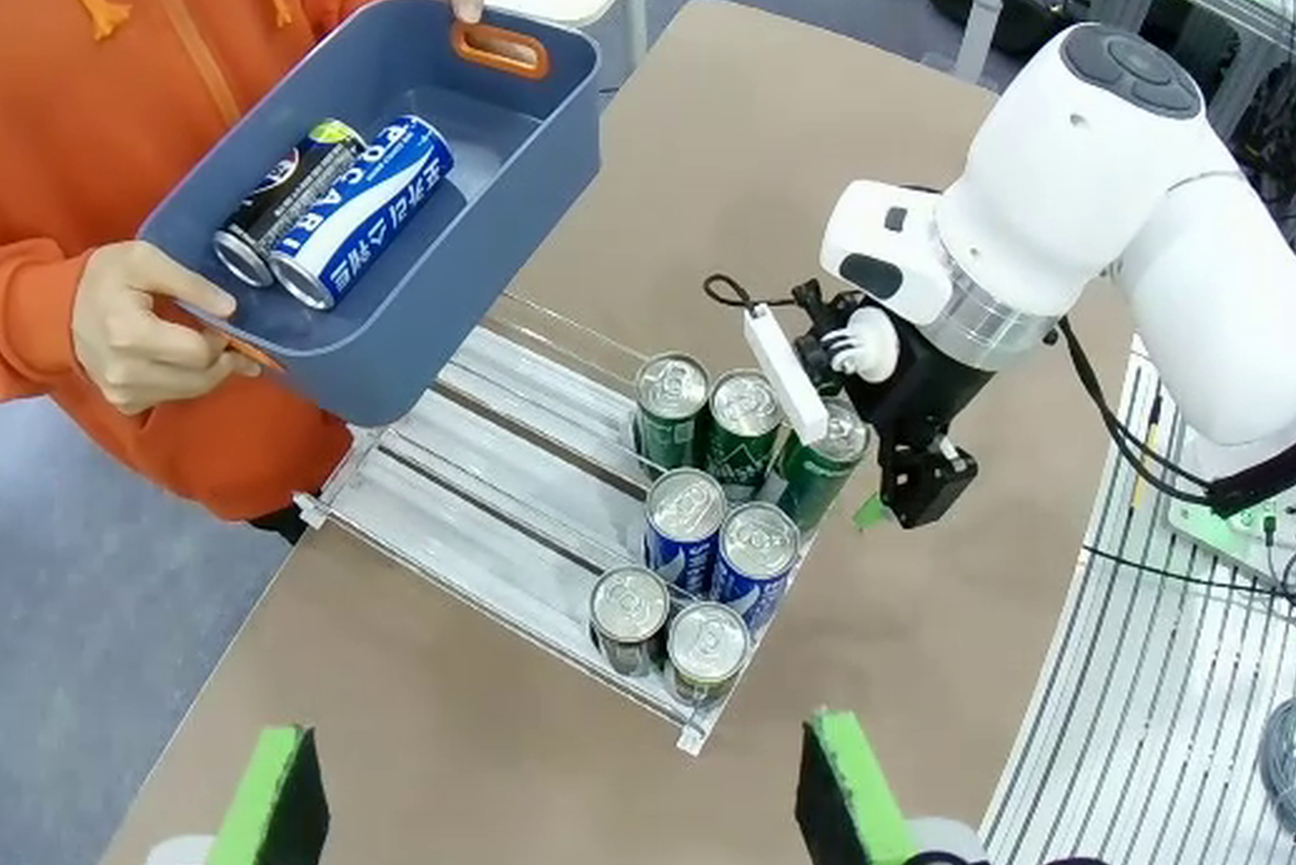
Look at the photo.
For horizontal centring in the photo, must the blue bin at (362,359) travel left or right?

Right

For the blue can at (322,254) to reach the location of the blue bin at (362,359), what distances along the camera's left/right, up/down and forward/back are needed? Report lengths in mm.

Right: 39 mm; down: 71 mm; back: 53 mm

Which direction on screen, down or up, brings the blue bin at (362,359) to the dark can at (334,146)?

Up

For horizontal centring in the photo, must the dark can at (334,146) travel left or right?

Right

